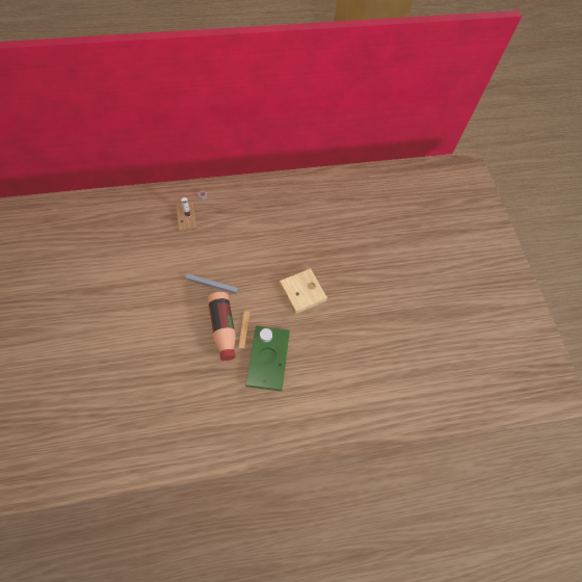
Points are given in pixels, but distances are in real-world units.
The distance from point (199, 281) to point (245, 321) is 5.3 inches.
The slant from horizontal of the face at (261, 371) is 0 deg.
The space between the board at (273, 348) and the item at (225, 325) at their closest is 1.1 inches.
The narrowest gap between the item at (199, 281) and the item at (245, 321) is 1.7 inches.
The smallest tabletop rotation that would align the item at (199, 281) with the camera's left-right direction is 16 deg.
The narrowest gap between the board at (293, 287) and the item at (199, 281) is 3.6 inches.
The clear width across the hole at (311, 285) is 0.7 inches.
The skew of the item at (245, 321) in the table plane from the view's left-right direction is 85 deg.
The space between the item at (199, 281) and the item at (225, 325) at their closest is 0.6 inches.
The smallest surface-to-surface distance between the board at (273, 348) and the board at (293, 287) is 1.7 inches.
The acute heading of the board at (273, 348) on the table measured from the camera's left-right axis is 83 deg.
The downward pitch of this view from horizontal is 64 deg.
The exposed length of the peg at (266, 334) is 0.5 inches.
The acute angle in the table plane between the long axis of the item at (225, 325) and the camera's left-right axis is 78 deg.
